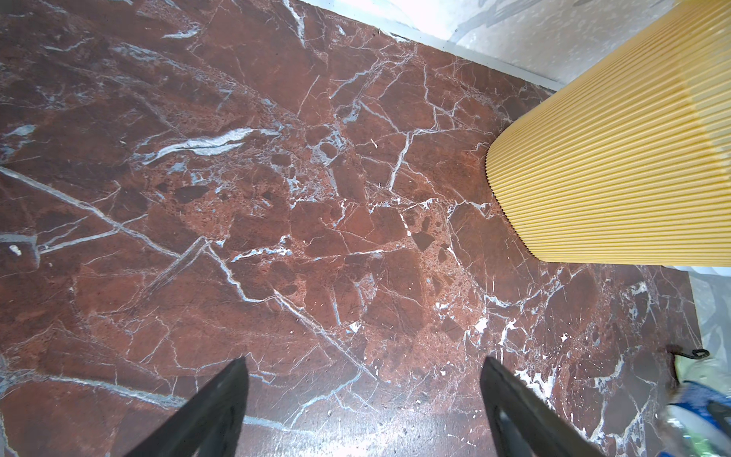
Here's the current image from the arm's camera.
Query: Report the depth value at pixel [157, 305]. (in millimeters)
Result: 220 millimeters
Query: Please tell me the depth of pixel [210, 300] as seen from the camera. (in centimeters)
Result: 23.4 centimeters
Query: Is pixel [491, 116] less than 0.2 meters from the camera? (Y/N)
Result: N
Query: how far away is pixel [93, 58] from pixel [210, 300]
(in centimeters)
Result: 22.9 centimeters
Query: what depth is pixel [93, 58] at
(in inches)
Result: 9.1 inches
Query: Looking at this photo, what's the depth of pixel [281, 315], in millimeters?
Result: 252 millimeters
